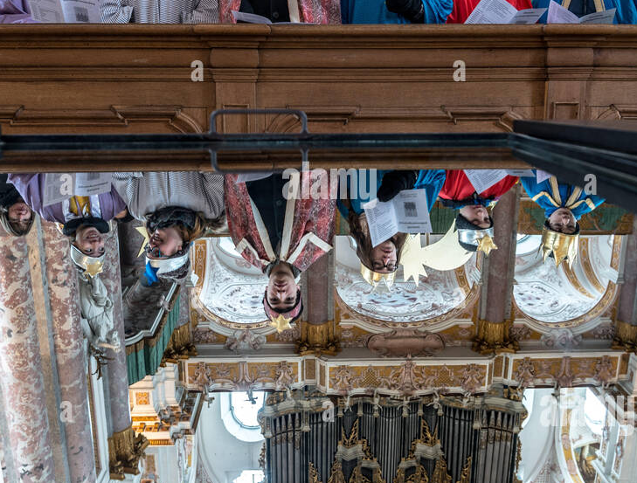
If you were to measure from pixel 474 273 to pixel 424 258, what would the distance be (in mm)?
104

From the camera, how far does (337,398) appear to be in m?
1.06

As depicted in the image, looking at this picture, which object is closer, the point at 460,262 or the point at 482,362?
the point at 460,262

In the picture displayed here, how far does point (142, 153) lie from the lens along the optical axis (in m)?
2.02

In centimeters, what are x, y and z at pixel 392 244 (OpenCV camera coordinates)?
(15, 0, 122)

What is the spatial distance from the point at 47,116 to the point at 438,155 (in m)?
2.18

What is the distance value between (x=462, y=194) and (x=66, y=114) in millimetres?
2392

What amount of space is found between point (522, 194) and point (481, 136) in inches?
34.8

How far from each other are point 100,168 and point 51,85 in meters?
1.75

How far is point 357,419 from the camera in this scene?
3.17ft

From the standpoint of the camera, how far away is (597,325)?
4.08 ft

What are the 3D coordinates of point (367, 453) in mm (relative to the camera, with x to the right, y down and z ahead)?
(70, 300, 868)

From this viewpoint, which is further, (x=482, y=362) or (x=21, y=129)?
(x=21, y=129)

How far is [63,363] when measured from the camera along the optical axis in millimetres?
1525

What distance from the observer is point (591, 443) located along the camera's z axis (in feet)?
2.95

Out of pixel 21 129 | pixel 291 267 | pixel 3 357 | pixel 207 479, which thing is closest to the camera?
pixel 207 479

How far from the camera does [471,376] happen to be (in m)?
1.31

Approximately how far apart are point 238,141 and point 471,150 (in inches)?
32.4

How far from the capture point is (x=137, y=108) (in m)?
3.18

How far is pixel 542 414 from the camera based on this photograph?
2.98 ft

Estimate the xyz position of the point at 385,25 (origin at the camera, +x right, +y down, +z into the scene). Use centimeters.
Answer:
(35, -112, 312)

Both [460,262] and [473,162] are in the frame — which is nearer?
[460,262]

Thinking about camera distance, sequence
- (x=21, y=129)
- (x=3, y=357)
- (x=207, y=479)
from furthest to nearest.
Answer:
(x=21, y=129)
(x=3, y=357)
(x=207, y=479)
